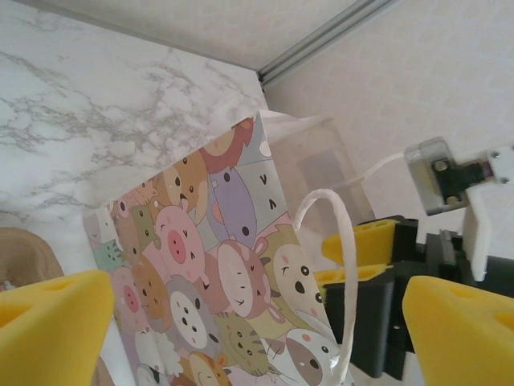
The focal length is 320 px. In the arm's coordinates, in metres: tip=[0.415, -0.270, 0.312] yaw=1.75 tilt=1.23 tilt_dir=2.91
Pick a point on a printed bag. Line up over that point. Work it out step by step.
Printed bag: at (220, 305)
Spot straight below the gripper: (1, 340)
Gap right in the image ~ 0.086 m
Gap up in the image ~ 0.022 m
Image right, in the arm's axes = (cos(yaw), sin(yaw)) = (cos(1.75), sin(1.75)) = (-0.178, 0.984)
Image up, in the arm's axes = (-sin(yaw), cos(yaw)) = (-0.984, -0.178)
Move = gap right * image right + gap up * image up = 0.086 * (-0.178, 0.984) + 0.022 * (-0.984, -0.178) = (-0.037, 0.081) m
Goal = tip + move = (0.415, -0.270) + (-0.037, 0.081) = (0.378, -0.189) m
Length of the move = sqrt((-0.037)**2 + 0.081**2) = 0.089 m
Lined up before moving (within 0.02 m)? 0.089 >= 0.02, so no
